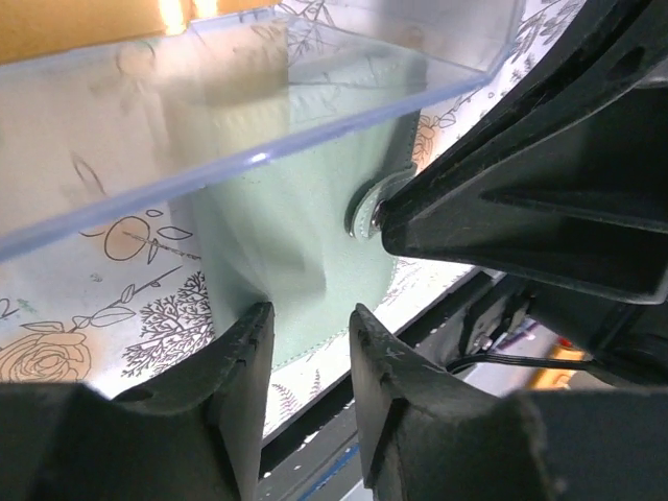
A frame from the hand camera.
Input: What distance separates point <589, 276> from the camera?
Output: 13.5 cm
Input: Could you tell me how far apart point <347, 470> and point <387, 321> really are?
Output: 13.3 cm
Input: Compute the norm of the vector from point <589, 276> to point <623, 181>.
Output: 2.9 cm
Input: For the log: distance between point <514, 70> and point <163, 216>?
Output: 17.0 cm
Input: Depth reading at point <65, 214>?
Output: 9.8 cm
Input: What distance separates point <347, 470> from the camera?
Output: 31.2 cm
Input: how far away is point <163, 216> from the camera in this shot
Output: 11.7 cm
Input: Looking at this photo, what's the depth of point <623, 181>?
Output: 12.4 cm
